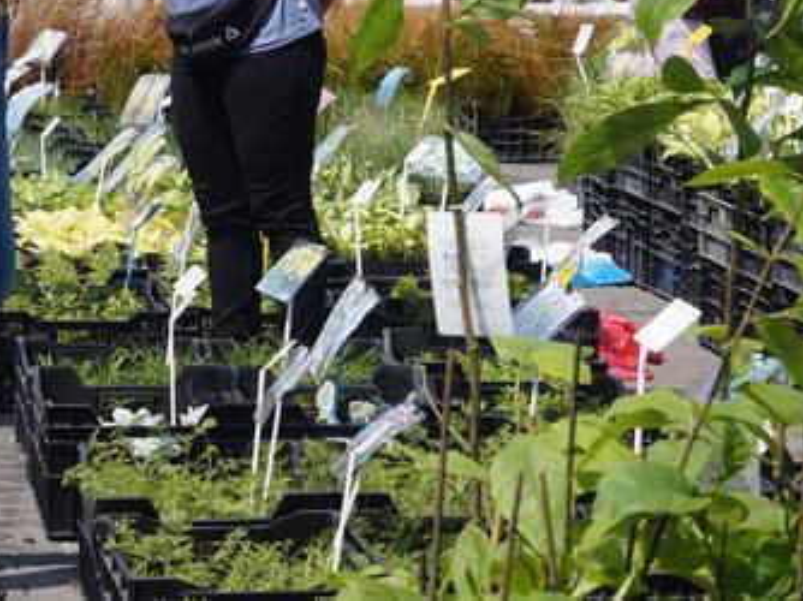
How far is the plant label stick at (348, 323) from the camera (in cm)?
484.8
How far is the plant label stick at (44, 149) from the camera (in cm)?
893.0
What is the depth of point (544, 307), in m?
5.070
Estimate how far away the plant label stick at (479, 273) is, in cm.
333.8
